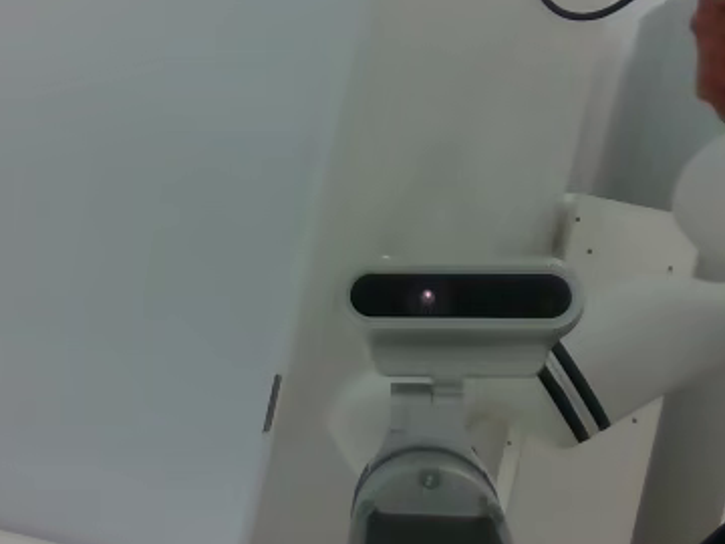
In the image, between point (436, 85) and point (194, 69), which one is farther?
point (436, 85)

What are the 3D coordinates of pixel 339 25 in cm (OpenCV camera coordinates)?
(-1.6, -17.4, 86.5)

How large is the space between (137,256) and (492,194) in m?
0.962

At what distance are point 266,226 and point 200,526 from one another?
0.222 metres

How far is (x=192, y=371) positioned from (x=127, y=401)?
5.1 cm

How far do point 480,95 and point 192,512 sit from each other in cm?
96.7

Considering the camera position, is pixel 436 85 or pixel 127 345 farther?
pixel 436 85

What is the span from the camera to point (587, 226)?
200.9 centimetres

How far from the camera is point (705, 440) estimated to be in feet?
6.560

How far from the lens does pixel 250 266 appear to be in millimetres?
870

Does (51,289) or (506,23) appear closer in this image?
(51,289)

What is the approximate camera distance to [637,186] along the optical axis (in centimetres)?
220.8

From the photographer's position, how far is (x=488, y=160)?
1.734 metres

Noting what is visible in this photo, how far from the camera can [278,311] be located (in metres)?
0.877

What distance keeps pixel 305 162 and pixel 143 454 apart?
0.239m

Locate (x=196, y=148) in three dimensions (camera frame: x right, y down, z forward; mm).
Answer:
(-117, -88, 861)

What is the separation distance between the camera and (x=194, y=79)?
0.858 meters

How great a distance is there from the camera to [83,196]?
858 mm

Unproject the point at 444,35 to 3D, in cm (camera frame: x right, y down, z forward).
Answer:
(10.7, -31.2, 162.7)

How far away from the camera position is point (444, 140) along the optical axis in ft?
5.384

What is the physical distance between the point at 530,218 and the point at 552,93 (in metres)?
0.185
